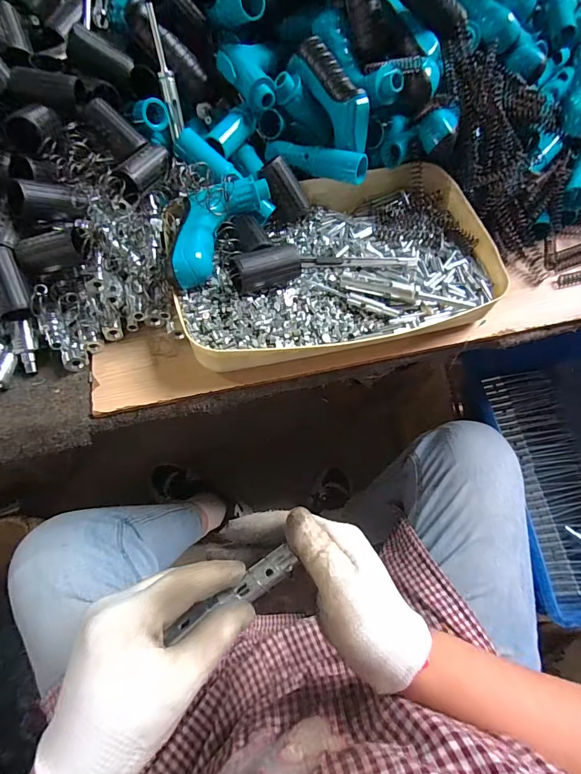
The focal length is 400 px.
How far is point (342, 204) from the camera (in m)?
0.408
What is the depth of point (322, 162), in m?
0.431
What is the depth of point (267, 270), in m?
0.357
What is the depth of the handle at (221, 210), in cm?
39.2
